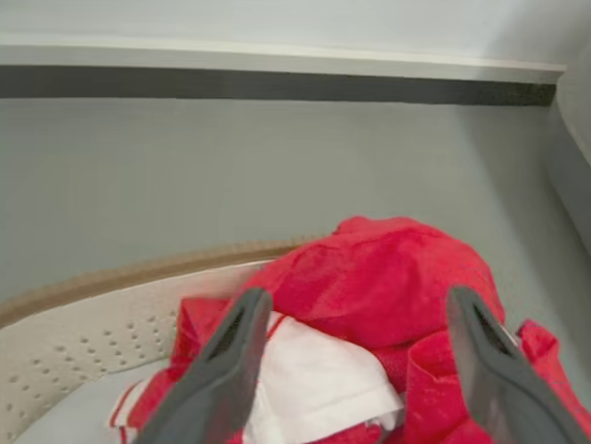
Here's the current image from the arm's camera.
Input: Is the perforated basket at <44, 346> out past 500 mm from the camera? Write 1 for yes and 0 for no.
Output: 0
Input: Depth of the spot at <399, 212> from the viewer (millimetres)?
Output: Estimated at 493 mm.
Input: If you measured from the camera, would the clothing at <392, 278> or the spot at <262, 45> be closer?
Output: The clothing at <392, 278> is in front.
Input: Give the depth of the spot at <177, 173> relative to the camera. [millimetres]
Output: 471 mm from the camera.
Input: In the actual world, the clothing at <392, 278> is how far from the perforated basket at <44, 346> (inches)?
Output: Just about 7.9 in.
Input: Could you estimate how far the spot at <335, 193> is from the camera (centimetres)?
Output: Roughly 49.3 cm from the viewpoint.
